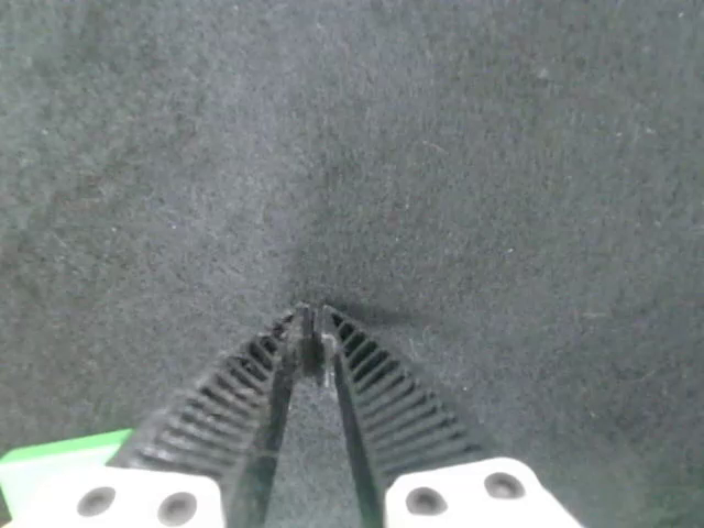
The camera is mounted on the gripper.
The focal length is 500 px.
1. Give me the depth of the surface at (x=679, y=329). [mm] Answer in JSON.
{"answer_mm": 132}
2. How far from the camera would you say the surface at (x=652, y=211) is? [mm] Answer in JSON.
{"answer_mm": 126}
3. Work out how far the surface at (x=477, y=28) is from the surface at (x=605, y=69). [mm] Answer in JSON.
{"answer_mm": 32}
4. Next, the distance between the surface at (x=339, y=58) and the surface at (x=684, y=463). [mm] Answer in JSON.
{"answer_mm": 145}
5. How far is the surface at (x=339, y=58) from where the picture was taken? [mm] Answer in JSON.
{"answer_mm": 121}
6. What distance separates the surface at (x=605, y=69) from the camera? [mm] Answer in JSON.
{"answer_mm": 119}
